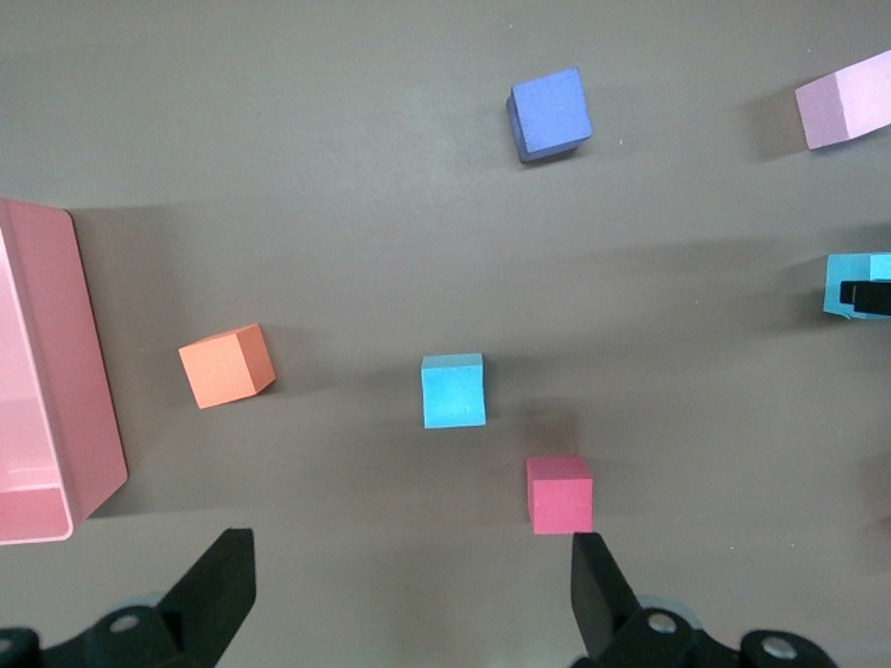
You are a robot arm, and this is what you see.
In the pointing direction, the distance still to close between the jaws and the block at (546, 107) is 0.321 m.
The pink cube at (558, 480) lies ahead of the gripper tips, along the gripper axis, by 0.352 m.
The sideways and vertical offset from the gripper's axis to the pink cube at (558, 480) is 0.116 m to the right and 0.106 m down.
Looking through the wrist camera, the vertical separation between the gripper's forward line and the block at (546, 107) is 0.235 m up.
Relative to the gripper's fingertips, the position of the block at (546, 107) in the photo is higher.
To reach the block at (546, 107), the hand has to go right.
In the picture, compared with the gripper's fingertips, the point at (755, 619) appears lower.
